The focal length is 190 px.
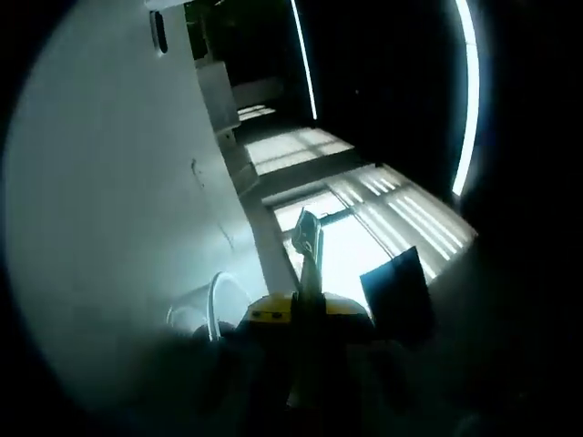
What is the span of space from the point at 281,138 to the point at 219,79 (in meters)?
3.290

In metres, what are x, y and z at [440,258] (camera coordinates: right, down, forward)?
(1.249, 0.440, 1.301)

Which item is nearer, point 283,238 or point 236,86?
point 283,238

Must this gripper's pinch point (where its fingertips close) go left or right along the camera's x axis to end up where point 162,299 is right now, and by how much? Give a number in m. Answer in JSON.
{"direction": "left", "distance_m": 0.124}

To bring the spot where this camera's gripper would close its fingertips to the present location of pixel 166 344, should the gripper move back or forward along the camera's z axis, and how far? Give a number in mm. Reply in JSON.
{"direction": "back", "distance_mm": 22}

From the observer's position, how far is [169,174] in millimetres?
247

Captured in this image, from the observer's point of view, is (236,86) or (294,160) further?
(236,86)

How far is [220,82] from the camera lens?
34.89 inches

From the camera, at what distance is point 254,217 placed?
209.7 cm

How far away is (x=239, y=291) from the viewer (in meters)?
0.408

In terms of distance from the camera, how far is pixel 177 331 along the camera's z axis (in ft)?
0.422

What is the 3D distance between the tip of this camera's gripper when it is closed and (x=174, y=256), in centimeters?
16.1

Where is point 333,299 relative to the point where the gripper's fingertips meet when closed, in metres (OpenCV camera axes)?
(0.023, 0.002, -0.024)

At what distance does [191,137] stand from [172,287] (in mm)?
401

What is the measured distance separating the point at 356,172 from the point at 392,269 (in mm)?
1883

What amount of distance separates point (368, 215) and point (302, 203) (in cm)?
78.9

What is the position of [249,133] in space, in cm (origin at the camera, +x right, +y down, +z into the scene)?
(-125.5, -193.9, 466.7)

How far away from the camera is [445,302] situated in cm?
97.8

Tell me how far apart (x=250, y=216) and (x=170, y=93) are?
1.868 metres

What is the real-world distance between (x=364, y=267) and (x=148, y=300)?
1.580 metres

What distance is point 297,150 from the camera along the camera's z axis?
135.00 inches

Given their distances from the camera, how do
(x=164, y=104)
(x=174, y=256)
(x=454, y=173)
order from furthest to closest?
(x=454, y=173) > (x=164, y=104) > (x=174, y=256)

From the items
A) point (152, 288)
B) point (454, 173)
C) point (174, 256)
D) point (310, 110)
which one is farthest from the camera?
point (310, 110)

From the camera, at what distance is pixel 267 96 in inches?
182.18

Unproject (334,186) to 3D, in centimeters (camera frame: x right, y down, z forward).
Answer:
(47.0, -27.1, 238.3)

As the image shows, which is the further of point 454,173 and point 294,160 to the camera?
point 294,160

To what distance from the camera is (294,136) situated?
13.468ft
